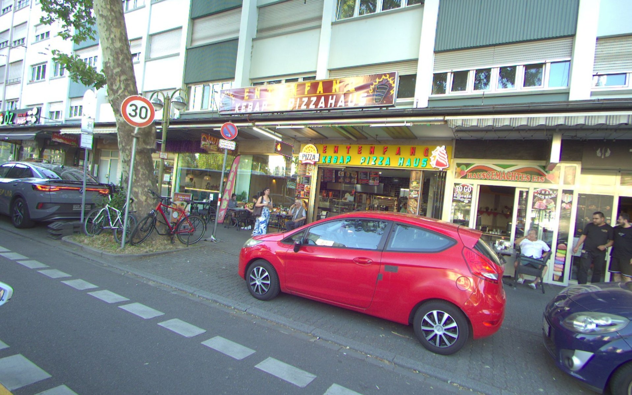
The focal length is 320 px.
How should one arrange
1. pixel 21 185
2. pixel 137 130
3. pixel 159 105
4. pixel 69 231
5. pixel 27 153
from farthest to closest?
1. pixel 27 153
2. pixel 159 105
3. pixel 21 185
4. pixel 69 231
5. pixel 137 130

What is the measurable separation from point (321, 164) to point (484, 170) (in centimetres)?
500

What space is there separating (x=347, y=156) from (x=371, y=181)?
3.49 meters

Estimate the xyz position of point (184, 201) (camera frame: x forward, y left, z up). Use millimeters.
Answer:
(9169, 3753, 117)

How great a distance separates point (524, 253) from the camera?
772 centimetres

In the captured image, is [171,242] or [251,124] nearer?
[171,242]

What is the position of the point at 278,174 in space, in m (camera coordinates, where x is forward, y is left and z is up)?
(12.27, 1.48, 1.14)

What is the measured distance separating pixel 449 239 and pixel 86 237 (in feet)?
24.6

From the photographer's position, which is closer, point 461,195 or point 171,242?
point 171,242

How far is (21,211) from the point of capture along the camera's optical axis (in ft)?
25.6

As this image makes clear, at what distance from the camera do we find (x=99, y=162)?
730 inches

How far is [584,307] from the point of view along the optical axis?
10.6 feet

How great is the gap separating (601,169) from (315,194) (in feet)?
25.4

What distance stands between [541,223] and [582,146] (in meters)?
1.93

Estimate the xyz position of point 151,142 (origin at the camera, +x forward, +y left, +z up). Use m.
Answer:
(6.49, 3.32, 1.24)

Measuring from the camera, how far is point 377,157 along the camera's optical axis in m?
10.0

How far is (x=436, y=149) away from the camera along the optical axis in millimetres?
9153

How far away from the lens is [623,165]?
7.24 metres

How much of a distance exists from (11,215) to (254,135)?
23.3ft

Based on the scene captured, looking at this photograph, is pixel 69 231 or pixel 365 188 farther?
pixel 365 188

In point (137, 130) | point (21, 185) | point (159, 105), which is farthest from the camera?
point (159, 105)

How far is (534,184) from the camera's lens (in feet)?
26.4

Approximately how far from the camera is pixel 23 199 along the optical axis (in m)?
7.79
